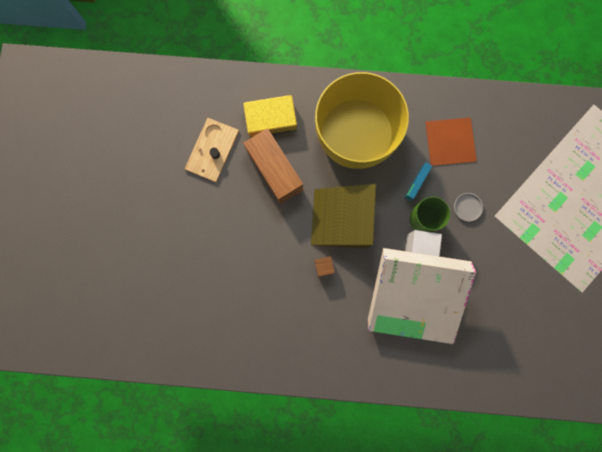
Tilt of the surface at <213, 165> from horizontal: 0 deg
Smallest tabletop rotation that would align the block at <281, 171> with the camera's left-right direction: 58 deg
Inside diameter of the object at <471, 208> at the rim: 5.0 cm
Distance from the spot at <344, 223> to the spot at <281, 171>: 14.8 cm
